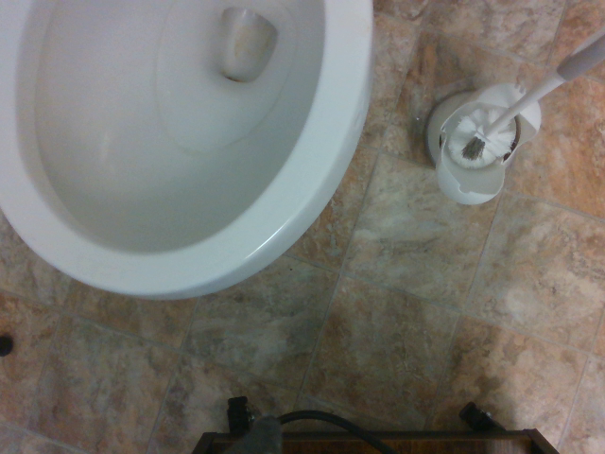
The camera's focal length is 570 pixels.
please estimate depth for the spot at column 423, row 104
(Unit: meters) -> Around 0.865 m.
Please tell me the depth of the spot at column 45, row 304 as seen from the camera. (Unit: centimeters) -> Depth: 88.6 cm.
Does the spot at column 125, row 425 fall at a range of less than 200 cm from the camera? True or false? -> True.
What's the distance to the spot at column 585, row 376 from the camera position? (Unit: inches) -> Approximately 33.5 in.
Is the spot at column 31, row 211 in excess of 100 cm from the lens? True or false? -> False.
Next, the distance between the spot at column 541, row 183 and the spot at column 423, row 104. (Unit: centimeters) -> I get 21.0 cm.
